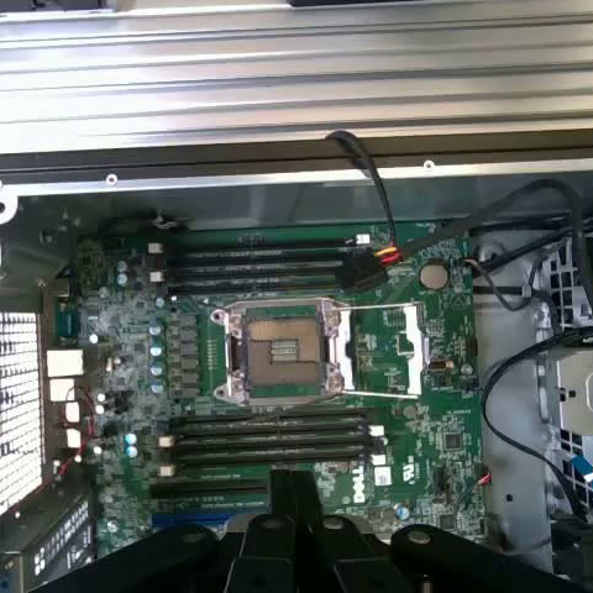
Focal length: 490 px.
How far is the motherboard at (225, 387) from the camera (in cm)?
36.1
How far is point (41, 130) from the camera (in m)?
0.384
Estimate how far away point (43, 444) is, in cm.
32.0
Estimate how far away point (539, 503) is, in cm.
36.2
